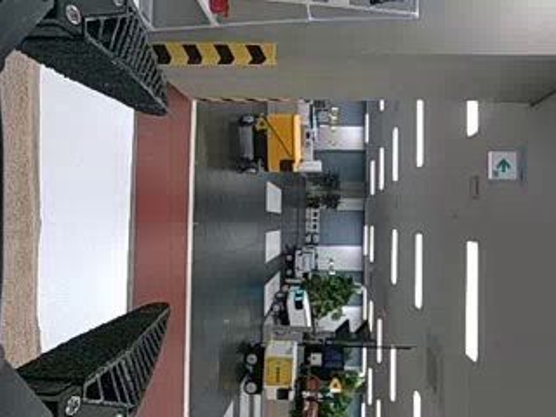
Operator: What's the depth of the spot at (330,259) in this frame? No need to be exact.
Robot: 38 ft
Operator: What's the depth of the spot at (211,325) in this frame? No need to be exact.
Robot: 13 ft
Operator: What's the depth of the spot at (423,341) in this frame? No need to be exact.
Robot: 19 ft
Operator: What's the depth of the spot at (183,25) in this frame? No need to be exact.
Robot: 7 ft
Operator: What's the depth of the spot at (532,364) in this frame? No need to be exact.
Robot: 9 ft
